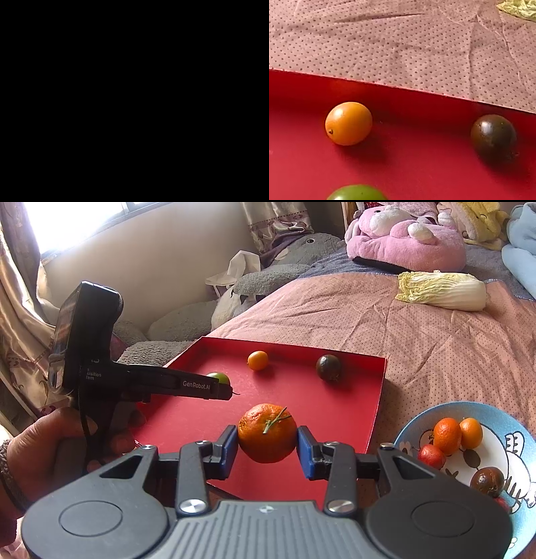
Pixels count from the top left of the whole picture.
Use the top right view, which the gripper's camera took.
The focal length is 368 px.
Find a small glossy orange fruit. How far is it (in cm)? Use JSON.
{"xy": [348, 124], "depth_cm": 25.0}
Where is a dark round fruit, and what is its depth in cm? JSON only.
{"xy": [494, 138], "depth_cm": 25.8}
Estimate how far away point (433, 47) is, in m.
0.380
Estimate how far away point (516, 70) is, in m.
0.371
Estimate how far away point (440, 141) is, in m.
0.281
